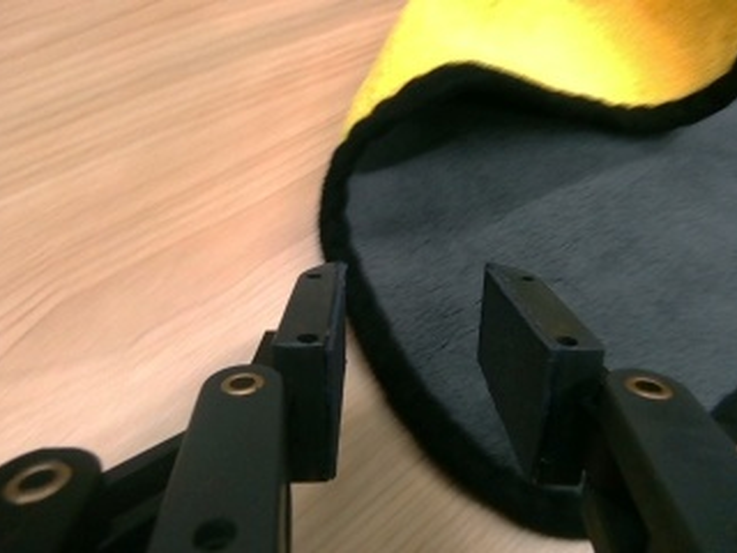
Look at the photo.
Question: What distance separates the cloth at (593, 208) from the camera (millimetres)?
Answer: It's roughly 164 mm from the lens.

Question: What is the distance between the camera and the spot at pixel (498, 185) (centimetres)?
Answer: The camera is 16.5 cm from the spot at pixel (498, 185).

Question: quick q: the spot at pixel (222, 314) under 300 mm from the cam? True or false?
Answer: true

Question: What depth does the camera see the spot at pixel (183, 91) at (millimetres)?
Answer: Roughly 180 mm from the viewpoint.

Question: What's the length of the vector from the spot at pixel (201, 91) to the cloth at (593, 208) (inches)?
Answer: Close to 5.6 in.

